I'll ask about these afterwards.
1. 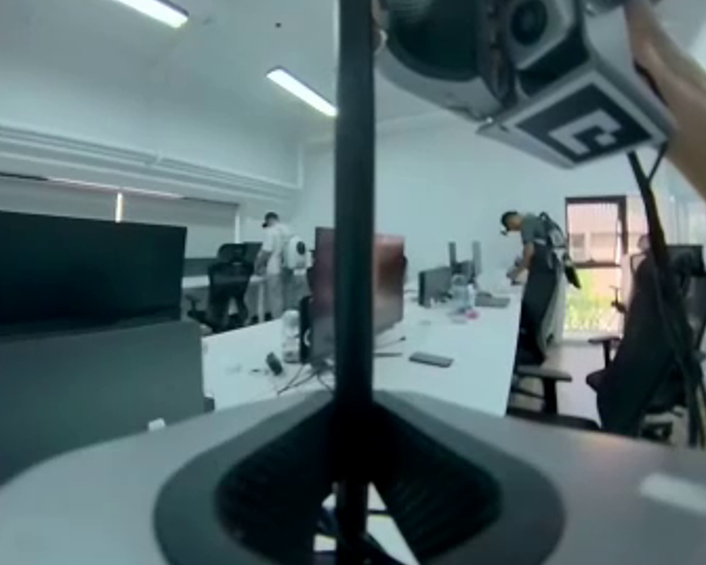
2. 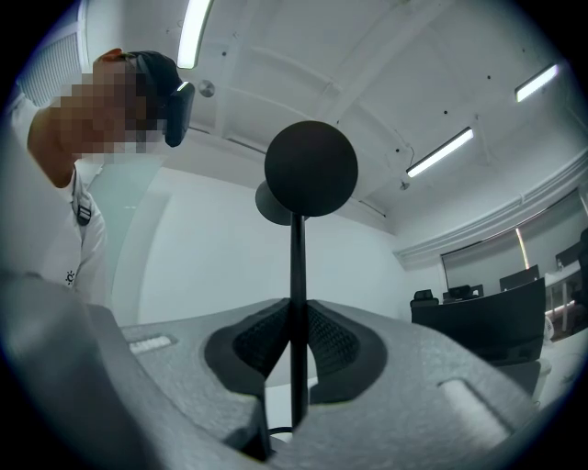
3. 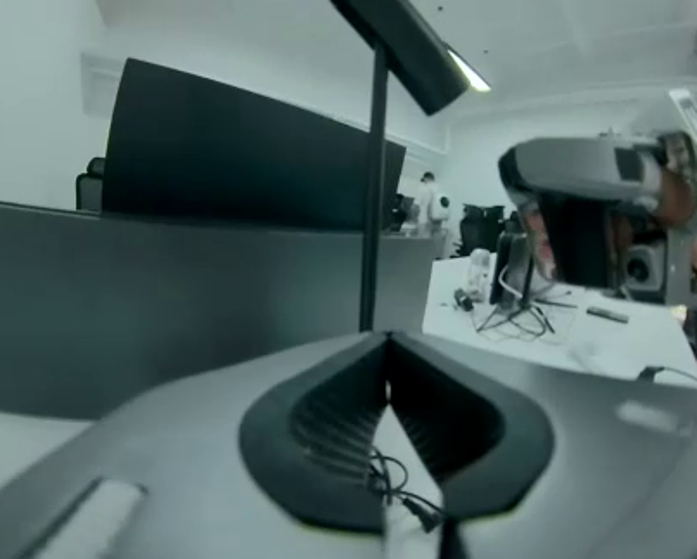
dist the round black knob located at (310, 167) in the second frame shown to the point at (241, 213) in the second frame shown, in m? 1.52 m.
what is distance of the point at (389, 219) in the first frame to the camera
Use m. 4.57 m.
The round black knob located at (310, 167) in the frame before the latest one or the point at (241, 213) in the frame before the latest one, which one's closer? The round black knob located at (310, 167) in the frame before the latest one.
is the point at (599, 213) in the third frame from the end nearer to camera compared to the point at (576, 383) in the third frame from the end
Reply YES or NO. NO.
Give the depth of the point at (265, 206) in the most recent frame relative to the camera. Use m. 0.51 m.
